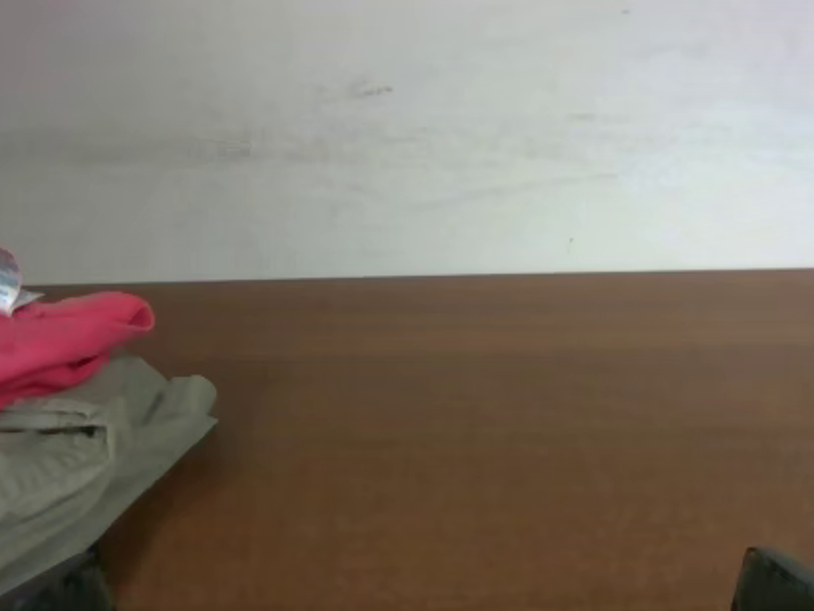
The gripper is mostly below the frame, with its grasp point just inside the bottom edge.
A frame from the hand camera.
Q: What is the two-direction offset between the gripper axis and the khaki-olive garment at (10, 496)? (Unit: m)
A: Move 0.177 meters left and 0.100 meters down.
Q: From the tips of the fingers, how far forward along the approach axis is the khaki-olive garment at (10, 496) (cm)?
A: 14.6 centimeters.
